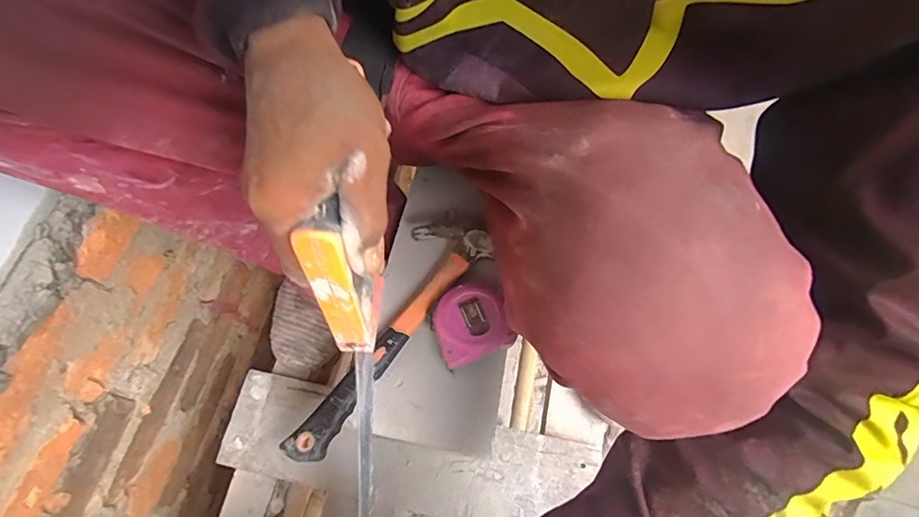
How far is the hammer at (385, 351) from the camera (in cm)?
47.5
